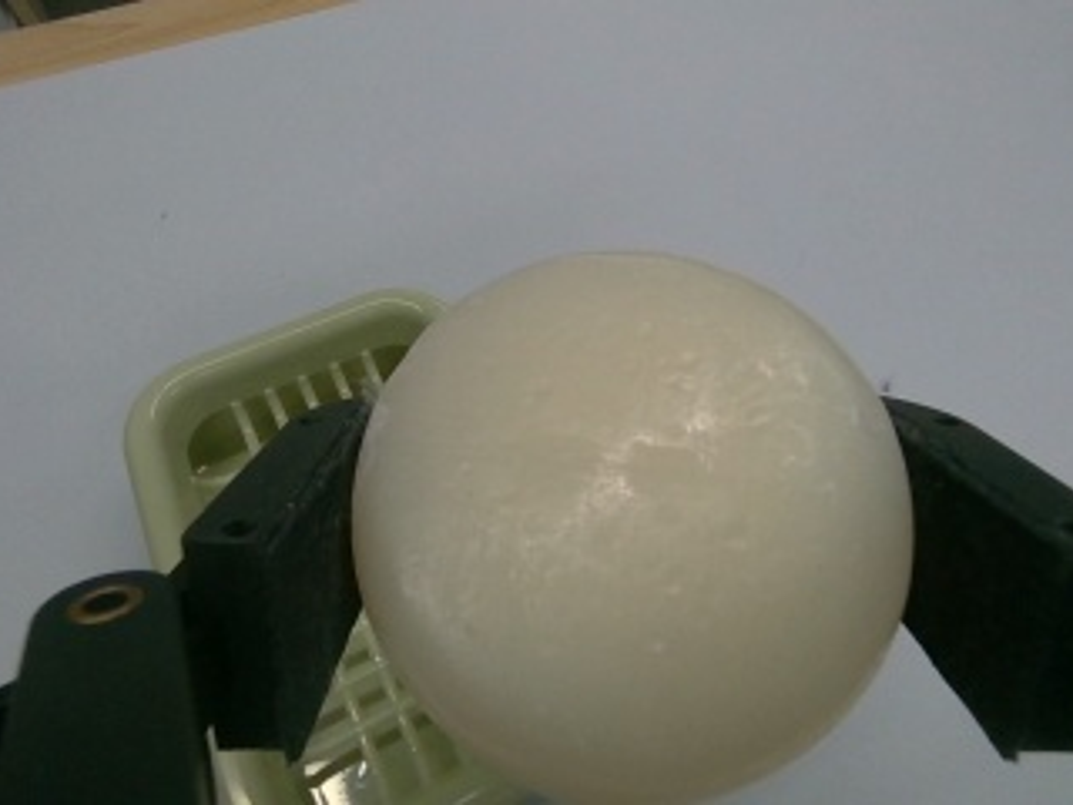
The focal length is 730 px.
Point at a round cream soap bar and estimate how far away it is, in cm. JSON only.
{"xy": [632, 494], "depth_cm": 7.2}
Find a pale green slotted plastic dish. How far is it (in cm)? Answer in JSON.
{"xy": [212, 410], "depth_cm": 18.1}
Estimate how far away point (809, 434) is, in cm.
7.6
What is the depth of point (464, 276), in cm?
23.5
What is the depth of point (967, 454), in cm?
8.1
